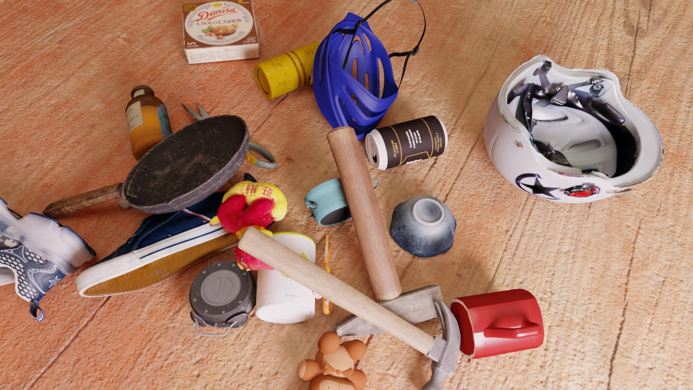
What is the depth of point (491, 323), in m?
0.622
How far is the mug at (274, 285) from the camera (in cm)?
69.8
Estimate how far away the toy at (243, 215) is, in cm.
66.9
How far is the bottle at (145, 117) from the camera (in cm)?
85.2
